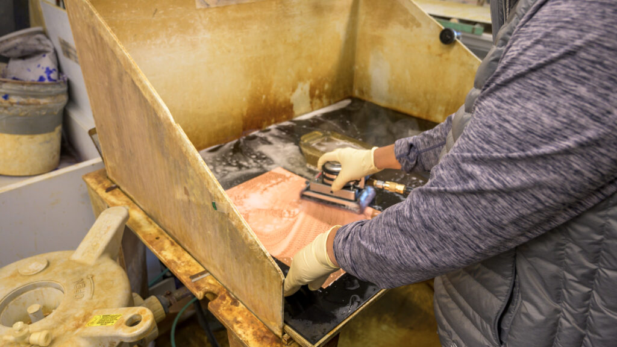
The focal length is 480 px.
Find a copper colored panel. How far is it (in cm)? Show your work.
Pixel: (287, 214)
Edge pixels: (228, 190), (369, 218)
Apparent span = √((369 - 228)² + (218 - 190)²) = 144 px
Real span ≈ 37.3 cm
Distance from the camera = focal length × real span / apparent span = 480 × 37.3 / 144 = 124.3 cm
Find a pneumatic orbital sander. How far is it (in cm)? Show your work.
Pixel: (341, 197)
Edge pixels: (306, 181), (374, 198)
Apparent span = √((374 - 306)² + (198 - 181)²) = 70 px
Real span ≈ 18.2 cm
Distance from the camera = focal length × real span / apparent span = 480 × 18.2 / 70 = 124.8 cm
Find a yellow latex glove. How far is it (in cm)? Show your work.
Pixel: (310, 265)
Edge pixels: (288, 296), (338, 225)
Apparent span = √((338 - 288)² + (296 - 225)²) = 87 px
Real span ≈ 16.5 cm
Distance from the camera = focal length × real span / apparent span = 480 × 16.5 / 87 = 91.0 cm
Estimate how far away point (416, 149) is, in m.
1.15
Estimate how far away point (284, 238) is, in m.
1.15
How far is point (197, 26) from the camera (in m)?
1.34
